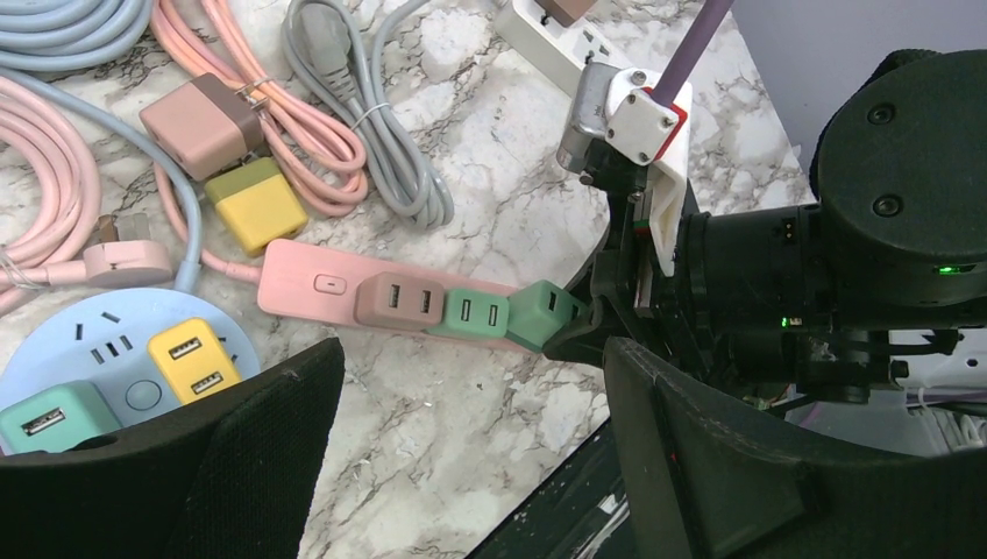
<question>As a diptych made by cutting this image in two, which panel shows the pink power strip, right or left?</question>
<answer>left</answer>
<question>To shift a digital zoom from framing the pink power strip to framing the green plug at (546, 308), which horizontal direction must the view pan in the image, left or right?</question>
<answer>right</answer>
<question>Which way, right or left in the camera's view, would the green plug move if kicked on the side turned away from the brown adapter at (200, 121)?</question>
<answer>left</answer>
